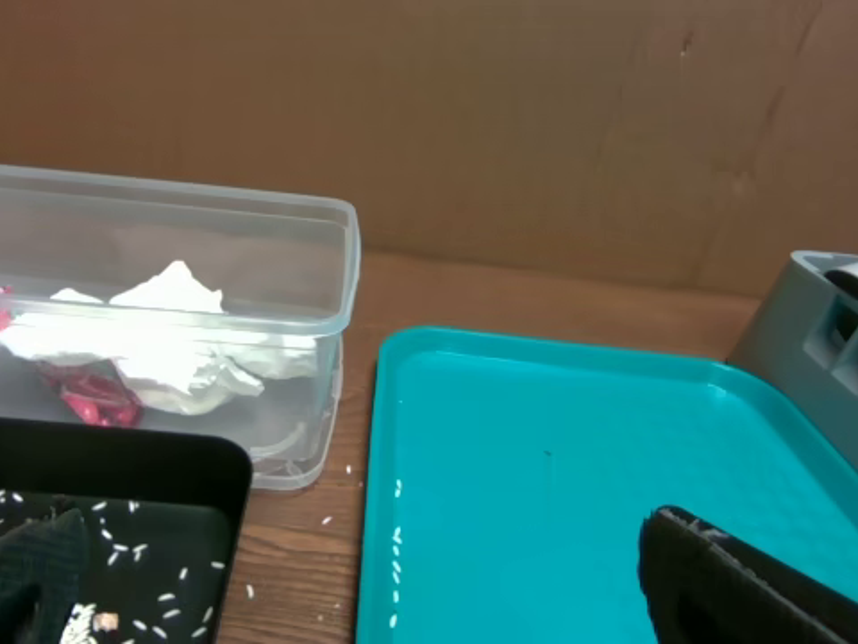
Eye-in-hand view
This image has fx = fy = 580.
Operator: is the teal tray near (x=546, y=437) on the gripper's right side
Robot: Yes.
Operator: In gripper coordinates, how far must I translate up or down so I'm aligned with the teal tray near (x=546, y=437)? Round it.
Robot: Move 16cm down.
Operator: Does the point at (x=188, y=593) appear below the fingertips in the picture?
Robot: Yes.
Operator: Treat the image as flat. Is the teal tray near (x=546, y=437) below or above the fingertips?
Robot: In the image, the teal tray near (x=546, y=437) is above the fingertips.
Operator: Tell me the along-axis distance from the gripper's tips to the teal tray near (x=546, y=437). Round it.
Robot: Close to 24cm.
